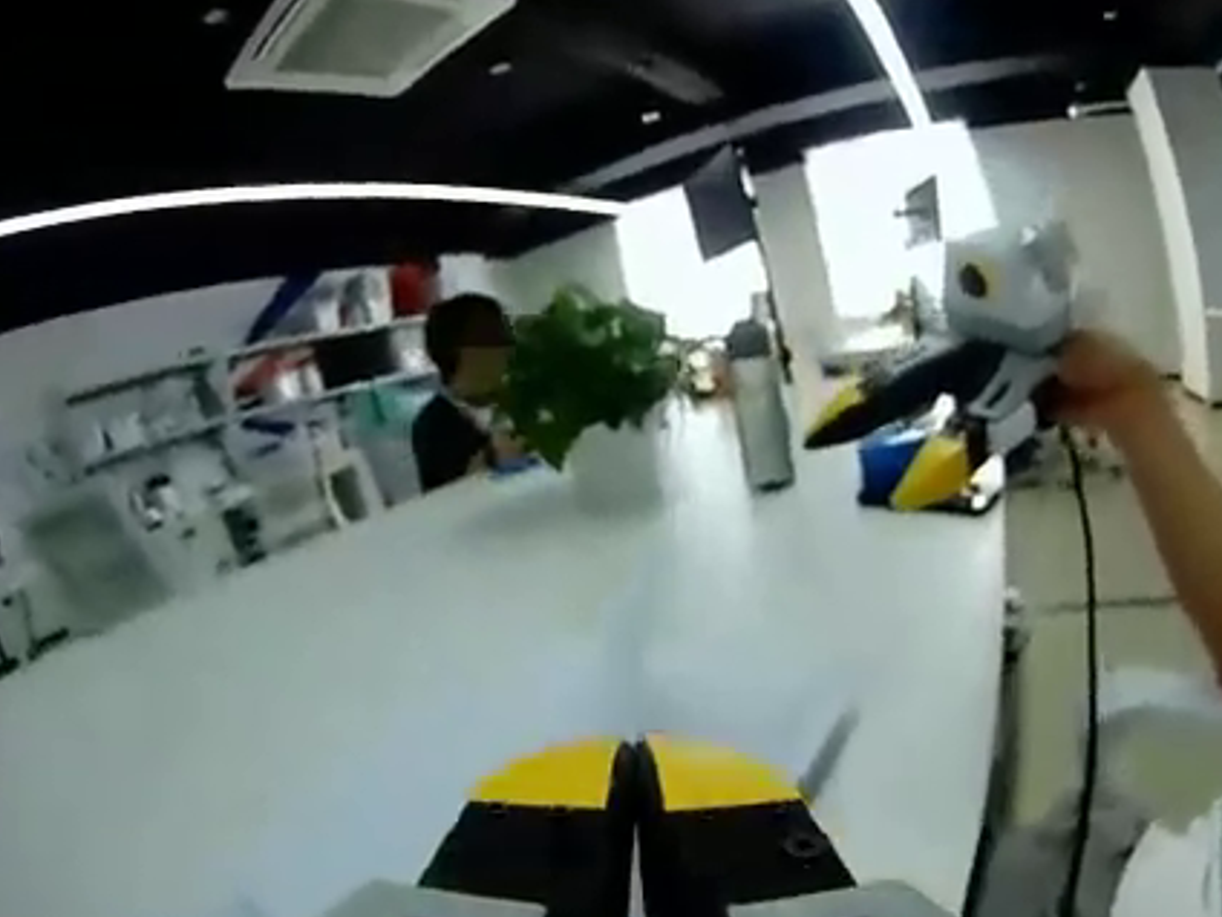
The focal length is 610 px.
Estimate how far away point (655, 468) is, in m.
0.933
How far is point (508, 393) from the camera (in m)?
0.867
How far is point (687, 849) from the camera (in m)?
0.071
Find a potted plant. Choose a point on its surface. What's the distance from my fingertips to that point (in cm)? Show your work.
Where the fingertips would meet: pixel (613, 719), depth: about 12.4 cm
Potted plant: pixel (592, 367), depth: about 83.8 cm
Ahead = object depth - fingertip depth = 83.8 - 12.4 = 71.4 cm
Right of the fingertips: about -4.4 cm
Down from the fingertips: about -21.2 cm
Total distance = sqrt(ahead^2 + right^2 + down^2) = sqrt(71.4^2 + (-4.4)^2 + (-21.2)^2) = 74.6 cm
